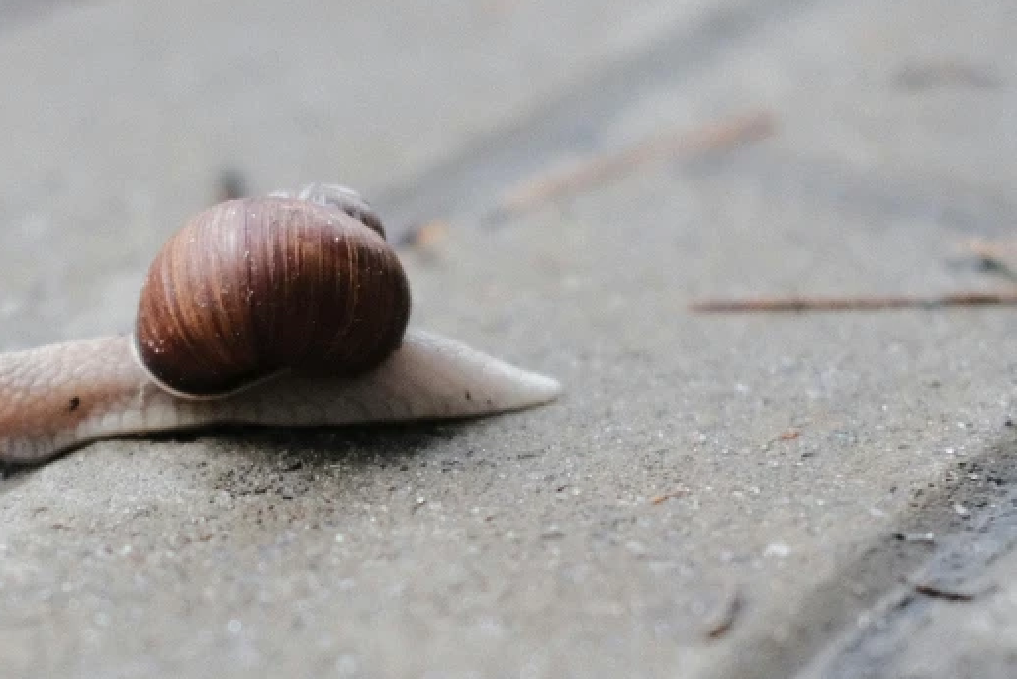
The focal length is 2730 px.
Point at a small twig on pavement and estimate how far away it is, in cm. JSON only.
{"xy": [638, 159], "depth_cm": 44.2}
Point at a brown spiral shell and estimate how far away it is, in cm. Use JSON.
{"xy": [272, 293], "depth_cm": 36.6}
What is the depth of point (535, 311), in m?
0.40
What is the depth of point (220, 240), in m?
0.37
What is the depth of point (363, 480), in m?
0.36
